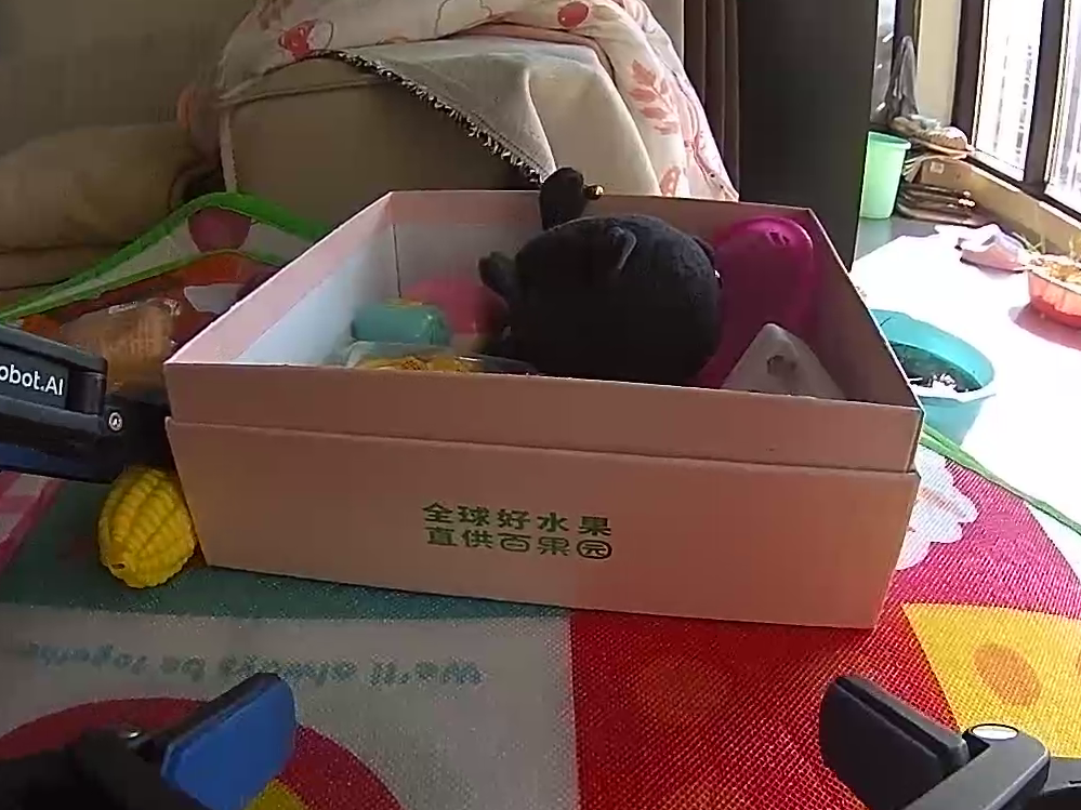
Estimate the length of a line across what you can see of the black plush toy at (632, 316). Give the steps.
True span: about 8.2 cm
Endpoints: (518, 252), (708, 359)
Span in pixels = sqrt((708 - 518)^2 + (359 - 252)^2) = 218 px
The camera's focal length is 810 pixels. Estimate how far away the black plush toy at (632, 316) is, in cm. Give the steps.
Depth = focal length * true span / span in pixels = 810 * 8.2 / 218 = 30.5 cm
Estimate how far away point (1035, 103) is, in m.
2.511
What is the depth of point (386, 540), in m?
0.215
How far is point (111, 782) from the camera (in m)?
0.068
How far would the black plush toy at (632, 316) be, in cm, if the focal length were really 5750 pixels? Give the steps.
Depth = focal length * true span / span in pixels = 5750 * 8.2 / 218 = 216.3 cm
